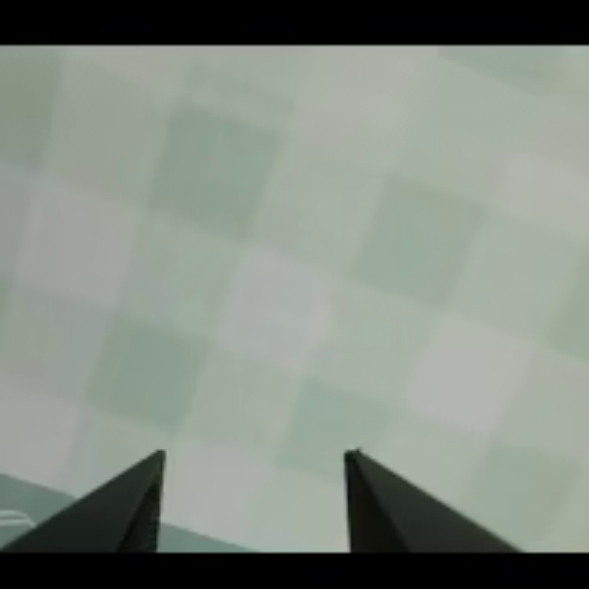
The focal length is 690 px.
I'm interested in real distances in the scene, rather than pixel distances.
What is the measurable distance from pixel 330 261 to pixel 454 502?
0.388 ft

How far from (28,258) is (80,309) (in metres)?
0.027

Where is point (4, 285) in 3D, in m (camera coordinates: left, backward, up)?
(0.112, -0.263, 0.004)

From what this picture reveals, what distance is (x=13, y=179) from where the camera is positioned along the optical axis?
25.3 centimetres

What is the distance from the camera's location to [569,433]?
288 mm

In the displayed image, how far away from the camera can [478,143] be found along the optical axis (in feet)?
0.836

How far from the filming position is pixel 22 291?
0.264 m

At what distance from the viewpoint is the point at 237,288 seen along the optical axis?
0.267 m

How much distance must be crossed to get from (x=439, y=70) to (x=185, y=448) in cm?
17.3

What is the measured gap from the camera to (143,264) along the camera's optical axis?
0.863 feet

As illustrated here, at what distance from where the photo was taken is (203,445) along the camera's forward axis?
0.283m

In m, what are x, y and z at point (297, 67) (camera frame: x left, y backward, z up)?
(-0.001, -0.245, 0.078)

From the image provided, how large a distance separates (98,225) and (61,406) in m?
0.077

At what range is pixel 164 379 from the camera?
0.275 meters

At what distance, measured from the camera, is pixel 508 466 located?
29.1 cm

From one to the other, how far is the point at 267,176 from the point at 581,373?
0.479ft

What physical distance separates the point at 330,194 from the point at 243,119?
0.042 m

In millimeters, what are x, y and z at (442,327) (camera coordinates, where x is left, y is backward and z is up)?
(-58, -274, -13)
